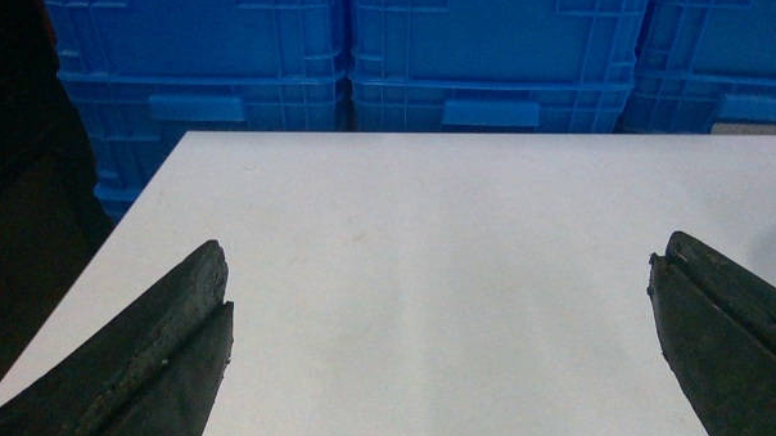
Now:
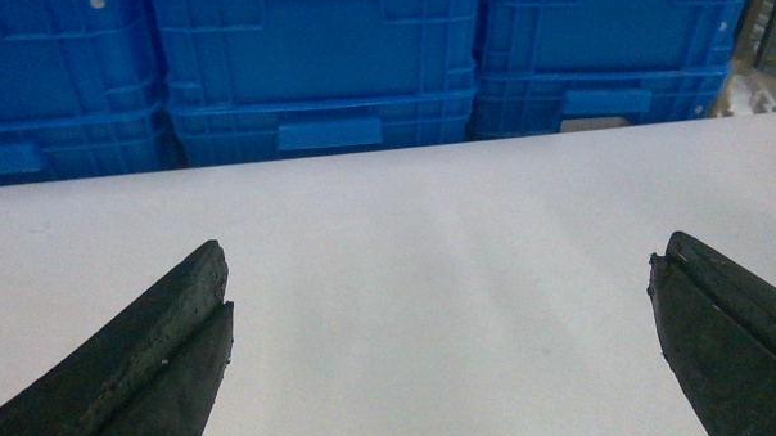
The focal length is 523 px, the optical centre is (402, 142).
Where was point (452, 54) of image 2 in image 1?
[617, 48]
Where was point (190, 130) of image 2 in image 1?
[367, 99]
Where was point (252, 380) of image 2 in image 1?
[446, 309]
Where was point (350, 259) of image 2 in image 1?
[518, 223]
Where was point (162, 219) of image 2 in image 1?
[347, 172]
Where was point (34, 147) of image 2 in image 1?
[241, 100]
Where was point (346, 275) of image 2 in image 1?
[517, 237]
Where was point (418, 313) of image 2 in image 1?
[588, 276]
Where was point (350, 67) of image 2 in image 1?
[518, 53]
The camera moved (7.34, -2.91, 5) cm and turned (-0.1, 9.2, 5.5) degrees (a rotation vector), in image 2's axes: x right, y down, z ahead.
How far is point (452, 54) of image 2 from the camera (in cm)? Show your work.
Same point in image 1: (617, 48)
Lens distortion: small
Without the rotation = (617, 48) rotated by (0.1, -9.2, -5.5) degrees = (515, 36)
Shift in x = 515 - 452 = 63 px
Pixels from centre = 515 - 402 = 113 px
Depth = (focal length * move right - pixels from centre * move ahead) / shift = (523 * 7.34 - 113 * 5) / 63 = (3838.82 - 565) / 63 = 3273.82 / 63 = 52.0 cm
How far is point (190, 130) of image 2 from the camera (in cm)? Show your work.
Same point in image 1: (367, 99)
Lens distortion: small
Without the rotation = (367, 99) rotated by (0.1, -9.2, -5.5) degrees = (277, 105)
Shift in x = 277 - 190 = 87 px
Pixels from centre = 277 - 402 = -125 px
Depth = (focal length * move right - pixels from centre * move ahead) / shift = (523 * 7.34 - (-125) * 5) / 87 = (3838.82 - (-625)) / 87 = 4463.82 / 87 = 51.3 cm
